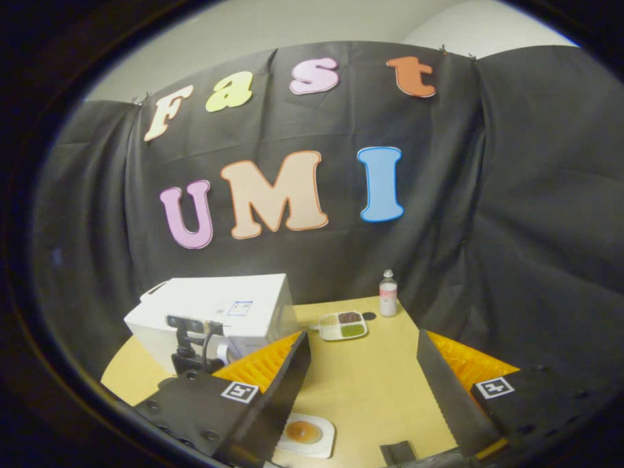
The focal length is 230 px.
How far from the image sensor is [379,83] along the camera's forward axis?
0.62 meters

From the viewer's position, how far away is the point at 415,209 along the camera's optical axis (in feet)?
2.41

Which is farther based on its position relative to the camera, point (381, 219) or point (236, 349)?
point (381, 219)

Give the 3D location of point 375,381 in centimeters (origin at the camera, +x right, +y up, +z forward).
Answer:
(13.3, -41.5, 40.8)

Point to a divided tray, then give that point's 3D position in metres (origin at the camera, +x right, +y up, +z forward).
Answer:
(343, 326), at (0.091, -0.347, 0.664)

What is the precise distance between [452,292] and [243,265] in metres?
0.90

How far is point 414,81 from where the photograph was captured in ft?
1.97

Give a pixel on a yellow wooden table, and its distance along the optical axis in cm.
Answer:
(361, 389), 39.2 cm

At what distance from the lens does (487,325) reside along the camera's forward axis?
611 mm

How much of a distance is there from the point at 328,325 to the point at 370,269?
29.3 centimetres

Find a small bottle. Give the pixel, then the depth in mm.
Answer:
(389, 293), 658 mm

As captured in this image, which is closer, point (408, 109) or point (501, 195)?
point (501, 195)

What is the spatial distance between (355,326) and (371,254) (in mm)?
315

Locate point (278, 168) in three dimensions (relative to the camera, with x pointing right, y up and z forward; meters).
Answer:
(-0.126, 0.256, 0.730)

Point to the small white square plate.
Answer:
(306,434)

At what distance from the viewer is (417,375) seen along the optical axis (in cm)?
38.9

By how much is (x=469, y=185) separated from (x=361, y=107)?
538mm

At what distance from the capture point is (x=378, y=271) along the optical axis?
80.7 centimetres

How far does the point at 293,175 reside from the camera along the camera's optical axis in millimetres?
731

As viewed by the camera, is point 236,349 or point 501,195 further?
point 501,195

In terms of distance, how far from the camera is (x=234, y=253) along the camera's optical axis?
0.81 m
